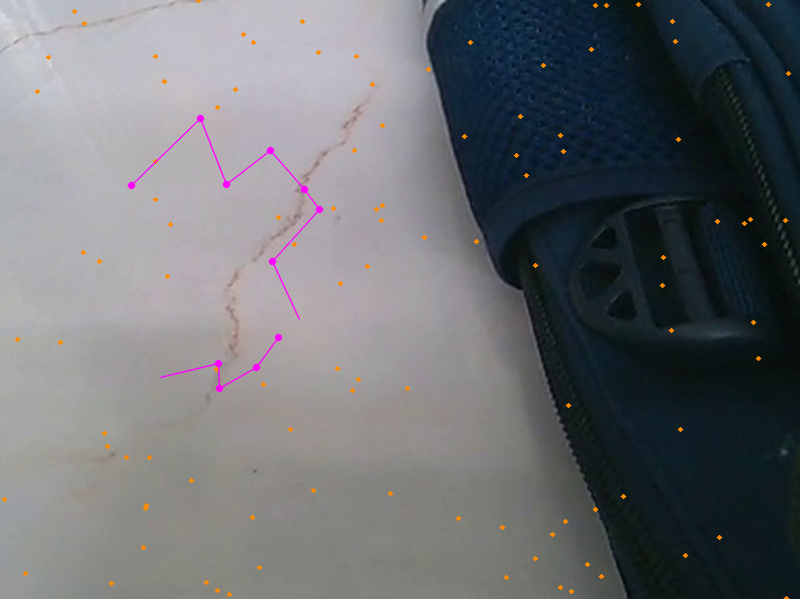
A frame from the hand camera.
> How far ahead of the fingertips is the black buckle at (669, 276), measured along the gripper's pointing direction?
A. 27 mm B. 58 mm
B
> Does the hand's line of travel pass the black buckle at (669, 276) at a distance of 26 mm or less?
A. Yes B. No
B
